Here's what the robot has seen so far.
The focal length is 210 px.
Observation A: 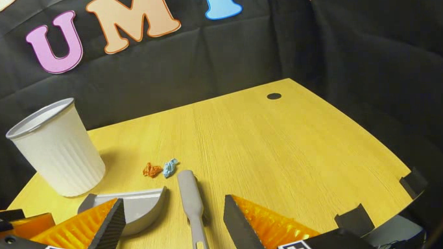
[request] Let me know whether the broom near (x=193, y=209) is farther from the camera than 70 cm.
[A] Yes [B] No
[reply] B
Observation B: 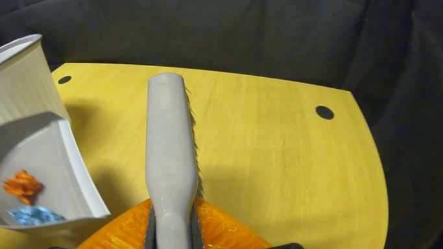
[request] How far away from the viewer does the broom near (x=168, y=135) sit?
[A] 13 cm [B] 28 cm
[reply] A
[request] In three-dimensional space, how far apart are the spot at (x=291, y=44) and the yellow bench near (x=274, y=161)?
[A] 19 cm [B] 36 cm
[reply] B
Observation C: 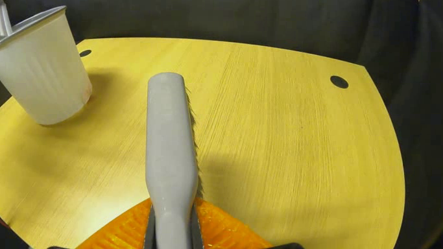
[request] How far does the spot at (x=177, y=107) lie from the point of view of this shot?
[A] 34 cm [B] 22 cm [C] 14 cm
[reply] C
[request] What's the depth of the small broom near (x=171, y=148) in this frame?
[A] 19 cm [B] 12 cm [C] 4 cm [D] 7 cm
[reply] B
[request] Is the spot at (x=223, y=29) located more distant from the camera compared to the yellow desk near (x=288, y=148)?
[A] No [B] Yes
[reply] B
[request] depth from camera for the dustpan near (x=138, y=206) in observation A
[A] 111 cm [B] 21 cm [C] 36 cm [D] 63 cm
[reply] C
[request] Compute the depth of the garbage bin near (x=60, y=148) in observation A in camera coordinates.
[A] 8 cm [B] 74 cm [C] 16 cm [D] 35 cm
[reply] D
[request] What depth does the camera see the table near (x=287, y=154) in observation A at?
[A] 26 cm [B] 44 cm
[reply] B
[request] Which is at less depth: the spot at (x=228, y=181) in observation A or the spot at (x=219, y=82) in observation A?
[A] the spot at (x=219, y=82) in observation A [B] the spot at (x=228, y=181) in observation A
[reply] B
